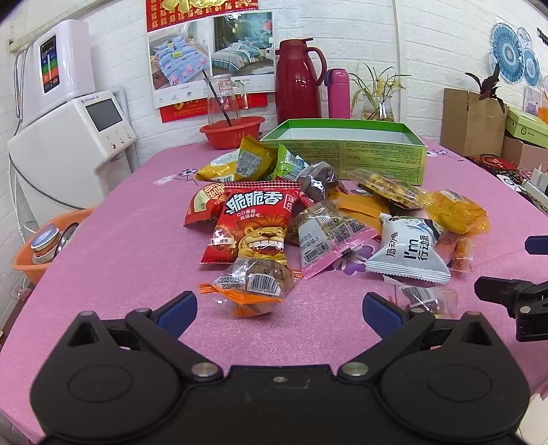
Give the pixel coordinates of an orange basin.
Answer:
[34,274]

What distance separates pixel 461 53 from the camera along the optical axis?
630 mm

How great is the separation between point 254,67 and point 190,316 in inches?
30.94

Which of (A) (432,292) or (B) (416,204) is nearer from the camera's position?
(A) (432,292)

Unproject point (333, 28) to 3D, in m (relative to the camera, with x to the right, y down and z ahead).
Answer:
(0.173, -0.675, 0.619)

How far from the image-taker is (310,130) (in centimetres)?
57.6

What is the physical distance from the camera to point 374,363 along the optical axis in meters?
0.061

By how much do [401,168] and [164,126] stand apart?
75.6 cm

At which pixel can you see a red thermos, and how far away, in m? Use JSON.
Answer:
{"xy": [298, 80], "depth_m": 0.628}

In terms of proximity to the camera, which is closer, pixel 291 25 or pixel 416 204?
pixel 416 204

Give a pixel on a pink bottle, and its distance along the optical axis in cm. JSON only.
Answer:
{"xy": [338, 94], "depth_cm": 61.3}

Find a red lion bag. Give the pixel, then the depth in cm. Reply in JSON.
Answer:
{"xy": [253, 223], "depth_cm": 26.4}

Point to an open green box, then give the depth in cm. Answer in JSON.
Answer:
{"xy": [346, 151], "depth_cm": 38.4}

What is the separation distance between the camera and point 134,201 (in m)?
0.439

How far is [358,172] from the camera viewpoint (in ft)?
1.051

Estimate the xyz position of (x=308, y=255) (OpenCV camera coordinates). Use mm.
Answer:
(27, 20, 241)

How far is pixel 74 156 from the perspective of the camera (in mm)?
541

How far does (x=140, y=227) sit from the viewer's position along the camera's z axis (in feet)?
1.155

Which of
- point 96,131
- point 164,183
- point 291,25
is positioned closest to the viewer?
point 164,183

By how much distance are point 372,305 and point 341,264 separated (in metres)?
0.131

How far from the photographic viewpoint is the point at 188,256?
0.282 meters

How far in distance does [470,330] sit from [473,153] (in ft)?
3.253

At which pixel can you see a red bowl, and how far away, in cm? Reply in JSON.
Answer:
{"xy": [233, 130], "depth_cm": 61.2}
